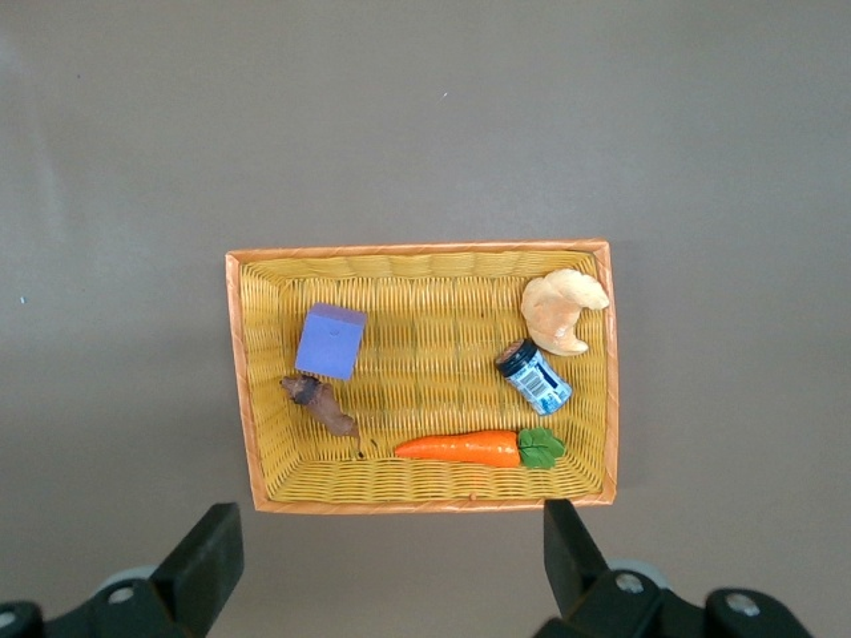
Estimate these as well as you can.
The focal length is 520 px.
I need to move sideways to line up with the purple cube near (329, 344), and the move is 8.8 centimeters left.
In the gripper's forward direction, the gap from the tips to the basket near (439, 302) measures 42.8 centimeters.
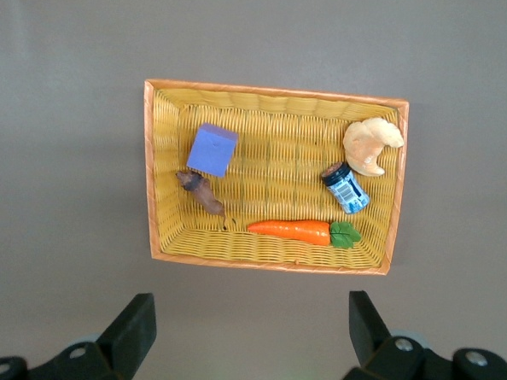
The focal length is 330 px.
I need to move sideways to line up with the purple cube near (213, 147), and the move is 7.7 centimeters left.
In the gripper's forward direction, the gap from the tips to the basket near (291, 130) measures 40.1 centimeters.
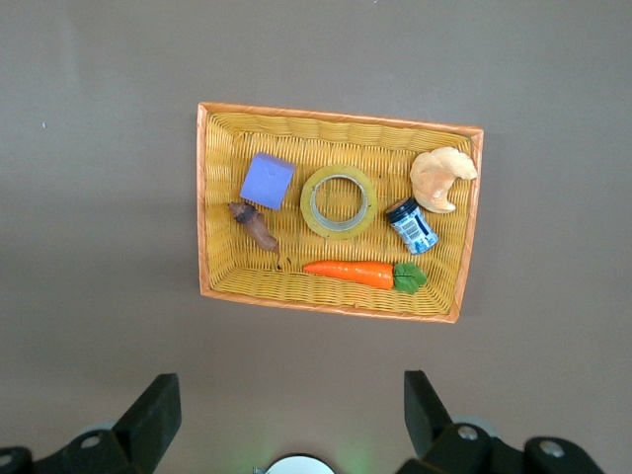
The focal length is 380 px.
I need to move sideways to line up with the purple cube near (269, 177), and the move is 5.4 centimeters left.
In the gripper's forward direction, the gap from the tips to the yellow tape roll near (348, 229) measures 41.2 centimeters.
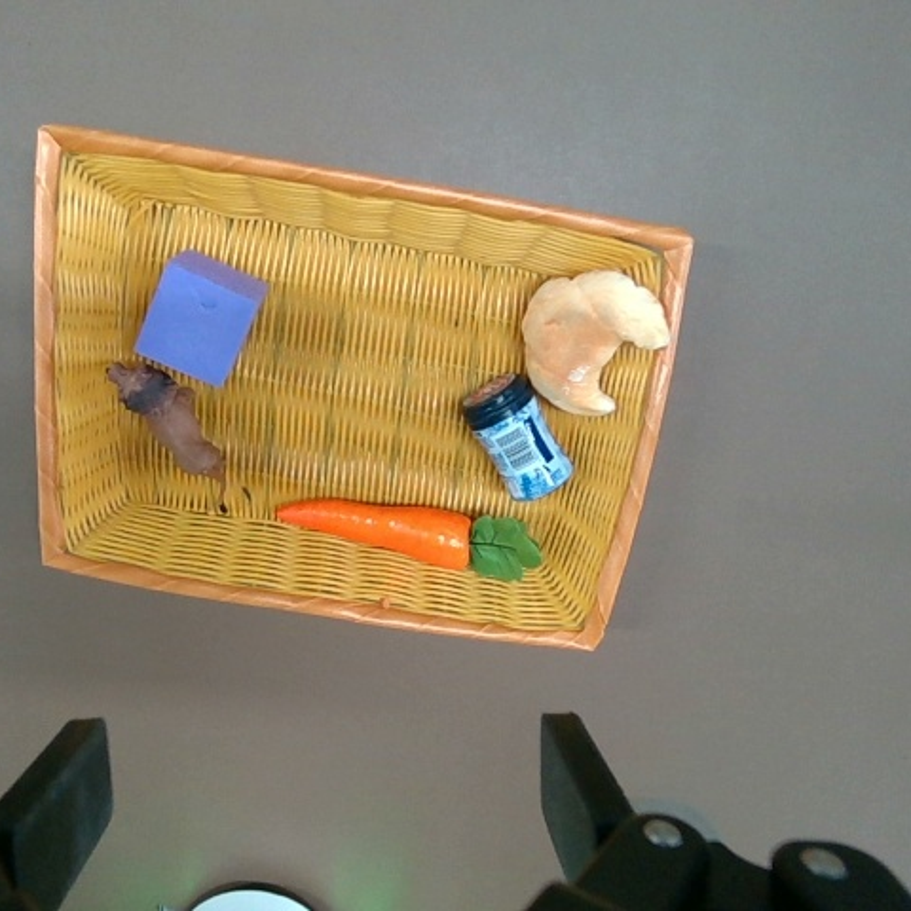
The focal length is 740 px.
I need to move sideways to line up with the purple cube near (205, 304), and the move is 9.0 centimeters left.
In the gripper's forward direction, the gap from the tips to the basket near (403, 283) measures 35.5 centimeters.
